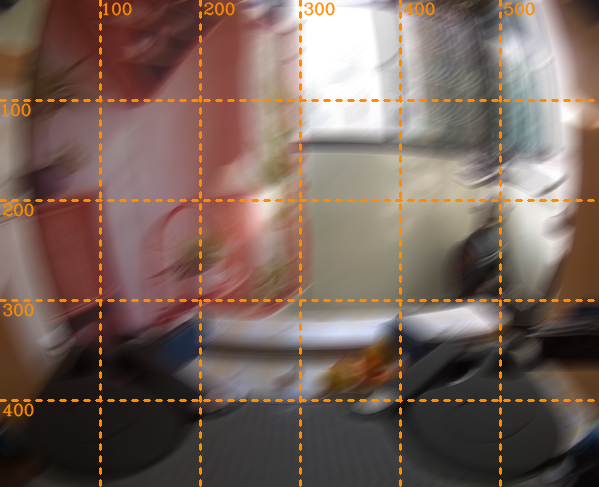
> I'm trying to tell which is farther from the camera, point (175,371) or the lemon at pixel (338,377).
The lemon at pixel (338,377)
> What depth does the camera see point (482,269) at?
Roughly 116.9 cm
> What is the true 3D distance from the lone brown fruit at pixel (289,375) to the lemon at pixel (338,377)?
Roughly 10.2 cm
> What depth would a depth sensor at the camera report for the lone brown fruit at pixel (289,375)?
Roughly 51.2 cm
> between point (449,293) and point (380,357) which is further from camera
Point (449,293)
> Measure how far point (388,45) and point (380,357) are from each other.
Roughly 181.2 cm
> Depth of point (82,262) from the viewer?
Roughly 57.0 cm
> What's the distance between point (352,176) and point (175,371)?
Roughly 159.6 cm
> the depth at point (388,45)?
Roughly 136.4 cm
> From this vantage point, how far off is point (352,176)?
Roughly 154.9 cm
